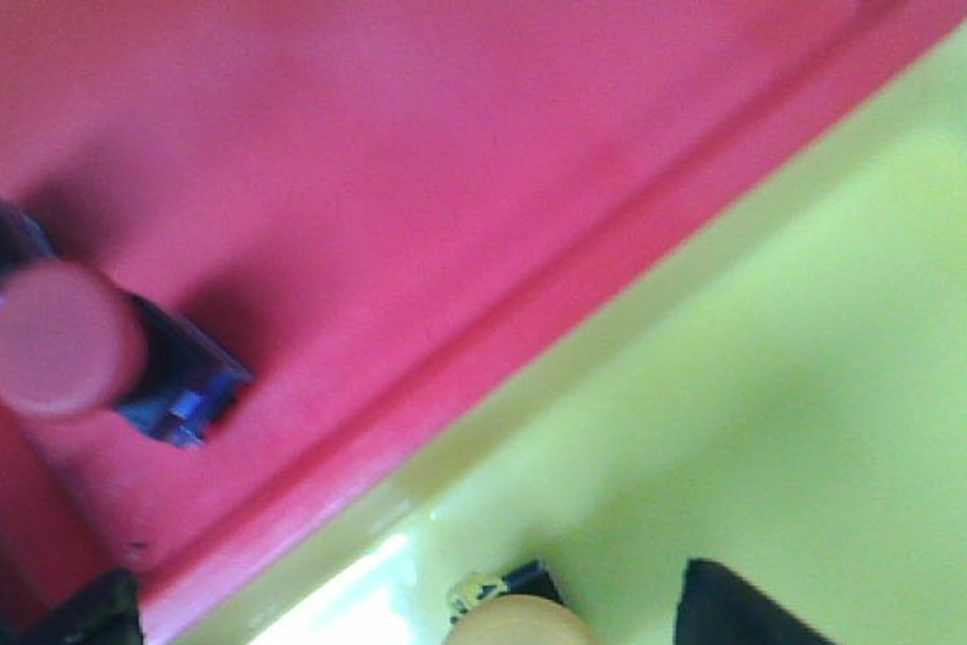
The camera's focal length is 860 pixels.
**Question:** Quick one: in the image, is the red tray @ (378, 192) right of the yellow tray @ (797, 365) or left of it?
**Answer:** left

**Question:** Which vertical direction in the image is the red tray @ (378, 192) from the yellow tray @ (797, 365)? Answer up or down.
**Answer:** up

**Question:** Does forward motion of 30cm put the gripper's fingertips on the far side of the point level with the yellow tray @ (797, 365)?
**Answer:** Yes.

